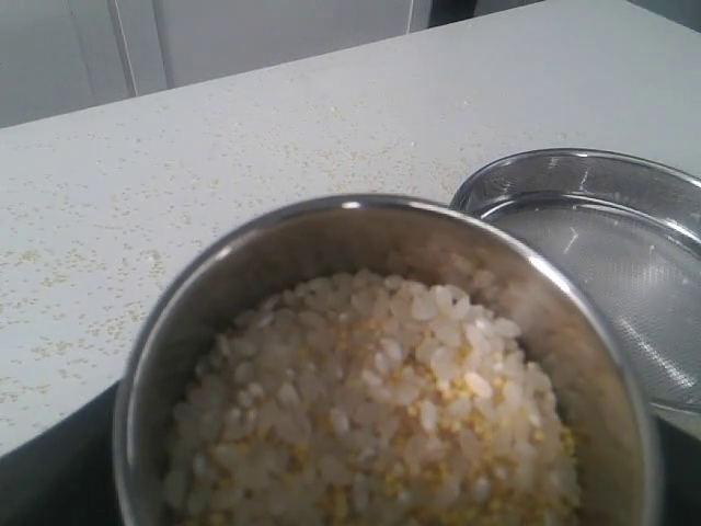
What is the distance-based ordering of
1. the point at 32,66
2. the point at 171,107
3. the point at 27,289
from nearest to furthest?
1. the point at 27,289
2. the point at 171,107
3. the point at 32,66

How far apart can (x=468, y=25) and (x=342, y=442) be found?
670 mm

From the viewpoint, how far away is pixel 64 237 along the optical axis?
36.3 cm

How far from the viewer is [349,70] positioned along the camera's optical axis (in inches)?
22.00

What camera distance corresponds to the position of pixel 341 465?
0.237 feet

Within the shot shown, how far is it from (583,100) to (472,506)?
55.8 cm

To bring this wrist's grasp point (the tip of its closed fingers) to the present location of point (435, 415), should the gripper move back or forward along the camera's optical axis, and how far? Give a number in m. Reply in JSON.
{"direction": "back", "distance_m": 0.036}

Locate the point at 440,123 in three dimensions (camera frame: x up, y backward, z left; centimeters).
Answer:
(10.6, -49.7, -8.5)

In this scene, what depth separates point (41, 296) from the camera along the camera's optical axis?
1.072 ft

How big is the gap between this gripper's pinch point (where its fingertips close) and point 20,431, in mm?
229

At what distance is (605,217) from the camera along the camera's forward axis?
395 mm

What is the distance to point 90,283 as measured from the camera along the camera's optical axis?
336mm

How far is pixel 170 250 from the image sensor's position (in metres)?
0.36

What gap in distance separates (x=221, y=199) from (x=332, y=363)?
32.4 centimetres

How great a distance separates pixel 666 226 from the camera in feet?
1.27

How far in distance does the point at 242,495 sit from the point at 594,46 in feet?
2.30

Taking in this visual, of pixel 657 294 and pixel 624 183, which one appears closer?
pixel 657 294

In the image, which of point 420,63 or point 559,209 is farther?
point 420,63

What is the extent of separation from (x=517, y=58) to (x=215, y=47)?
1.931 ft

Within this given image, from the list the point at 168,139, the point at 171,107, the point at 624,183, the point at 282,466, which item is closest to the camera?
the point at 282,466

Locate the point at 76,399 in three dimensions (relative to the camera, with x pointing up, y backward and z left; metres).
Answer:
(-0.083, -0.282, 0.141)

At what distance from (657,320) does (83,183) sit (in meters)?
0.40

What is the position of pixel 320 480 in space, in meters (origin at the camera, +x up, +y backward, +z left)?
(-0.030, -0.068, 0.004)

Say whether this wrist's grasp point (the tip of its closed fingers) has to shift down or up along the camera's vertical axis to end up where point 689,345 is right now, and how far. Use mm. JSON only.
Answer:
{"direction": "down", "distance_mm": 32}

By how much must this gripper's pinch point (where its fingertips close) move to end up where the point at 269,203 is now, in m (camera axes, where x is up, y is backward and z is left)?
(0.058, -0.282, 0.060)

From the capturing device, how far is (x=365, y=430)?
0.268ft

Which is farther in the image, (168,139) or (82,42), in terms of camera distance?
(82,42)
